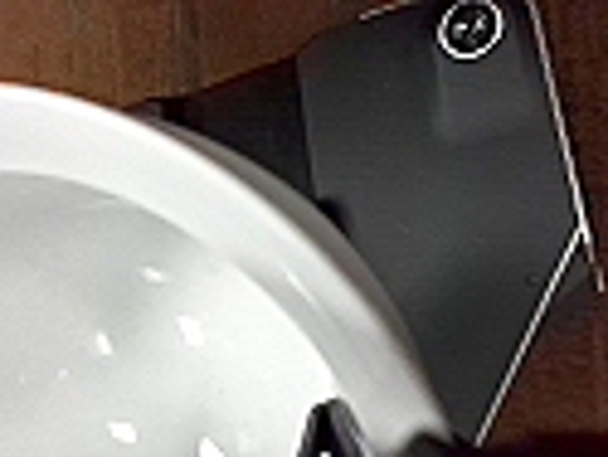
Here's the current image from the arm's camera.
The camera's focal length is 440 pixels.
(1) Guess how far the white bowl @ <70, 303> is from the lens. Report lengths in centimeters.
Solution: The range from the camera to the white bowl @ <70, 303> is 16.5 cm.
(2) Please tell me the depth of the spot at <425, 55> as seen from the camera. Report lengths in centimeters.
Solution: Measured from the camera, the spot at <425, 55> is 41.1 cm away.
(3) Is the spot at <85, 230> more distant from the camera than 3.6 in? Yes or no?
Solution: Yes.
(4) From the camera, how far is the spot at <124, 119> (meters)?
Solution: Measured from the camera, the spot at <124, 119> is 0.110 m away.
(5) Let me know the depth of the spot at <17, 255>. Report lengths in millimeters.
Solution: Measured from the camera, the spot at <17, 255> is 159 mm away.
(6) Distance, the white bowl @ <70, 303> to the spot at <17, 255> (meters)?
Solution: Measured point to point, the white bowl @ <70, 303> and the spot at <17, 255> are 0.026 m apart.
